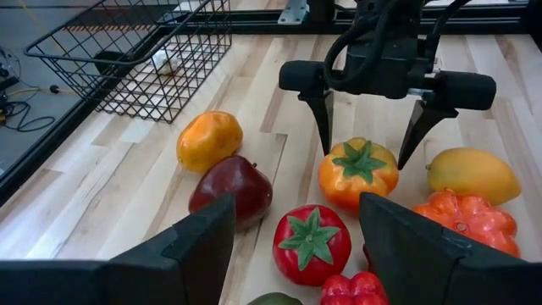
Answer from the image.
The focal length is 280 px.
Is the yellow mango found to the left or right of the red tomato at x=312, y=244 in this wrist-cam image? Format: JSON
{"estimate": "right"}
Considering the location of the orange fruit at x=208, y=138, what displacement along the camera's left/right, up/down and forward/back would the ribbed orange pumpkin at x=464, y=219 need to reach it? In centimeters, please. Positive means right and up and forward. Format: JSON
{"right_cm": -22.8, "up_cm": 7.0, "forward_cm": 10.5}
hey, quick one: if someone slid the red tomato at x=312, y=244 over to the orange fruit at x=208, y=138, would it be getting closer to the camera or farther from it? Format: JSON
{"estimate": "farther"}
